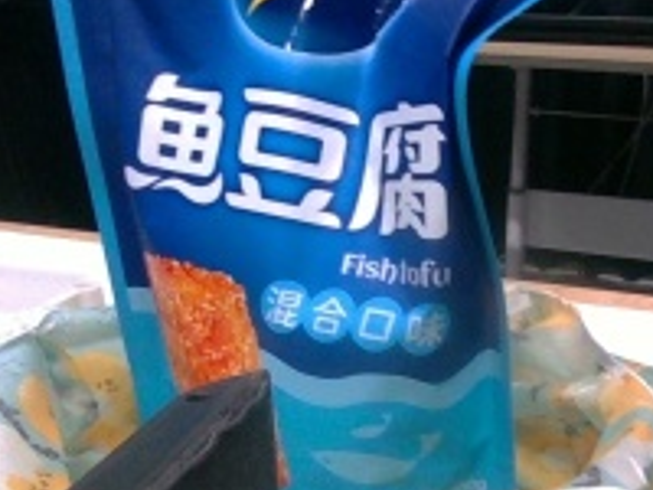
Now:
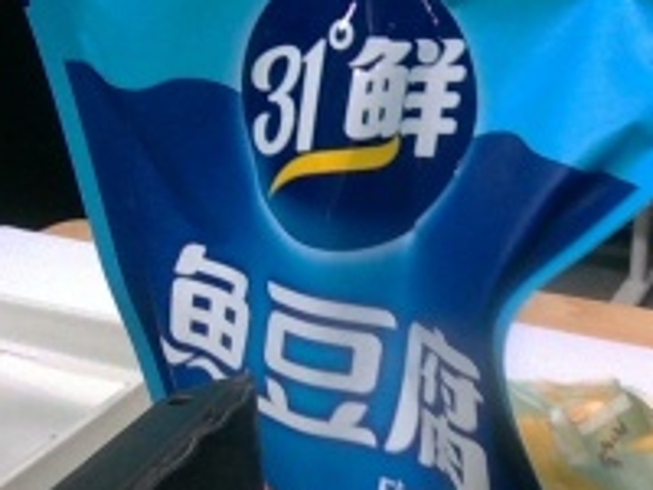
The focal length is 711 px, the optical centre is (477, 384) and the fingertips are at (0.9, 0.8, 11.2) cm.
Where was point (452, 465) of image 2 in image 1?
[414, 213]
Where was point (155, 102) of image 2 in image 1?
out of view
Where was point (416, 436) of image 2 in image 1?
[377, 211]
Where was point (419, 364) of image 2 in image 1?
[382, 146]
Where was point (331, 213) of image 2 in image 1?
[305, 23]
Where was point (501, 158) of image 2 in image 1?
out of view
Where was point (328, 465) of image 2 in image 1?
[296, 246]
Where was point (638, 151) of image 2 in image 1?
out of view
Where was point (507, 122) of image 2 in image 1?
out of view
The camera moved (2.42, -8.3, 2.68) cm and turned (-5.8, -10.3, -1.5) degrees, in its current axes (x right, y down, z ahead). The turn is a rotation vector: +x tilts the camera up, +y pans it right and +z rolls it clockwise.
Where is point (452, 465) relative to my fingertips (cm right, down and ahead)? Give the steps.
In image 1: (414, 213)
Lens distortion: small
Without the rotation = (414, 213) rotated by (5.8, 10.3, 1.5) degrees = (548, 134)
Shift in y = 134 - 465 = -331 px
Pixels from centre = 134 - 384 = -250 px
Depth = (focal length * move down - pixels from centre * move ahead) / shift = (711 * (-8.3) - (-250) * 2.68) / (-331) = (-5901.3 - (-670)) / (-331) = -5231.3 / (-331) = 15.8 cm
Right of the camera = (x - centre x) * depth / focal length = (452 - 477) * 15.8 / 711 = -0.6 cm
Down from the camera = (y - centre y) * depth / focal length = (465 - 384) * 15.8 / 711 = 1.8 cm
From the fingertips = (right, down, depth) - fingertips = (-0.6, 1.8, 15.8) - (0.9, 0.8, 11.2) = (-1.5, 1.0, 4.6) cm
Is that point where the fingertips would close? no
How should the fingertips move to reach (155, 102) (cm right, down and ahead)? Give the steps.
In image 1: out of view, so can't triangulate
Depth ~ 18.2 cm
Right of the camera = (x - centre x) * depth / focal length = (155 - 477) * 18.2 / 711 = -8.2 cm
Down from the camera = (y - centre y) * depth / focal length = (102 - 384) * 18.2 / 711 = -7.2 cm
From the fingertips = (right, down, depth) - fingertips = (-8.2, -7.2, 18.2) - (0.9, 0.8, 11.2) = (-9.1, -8.0, 7.0) cm
Is that point where the fingertips would close? no
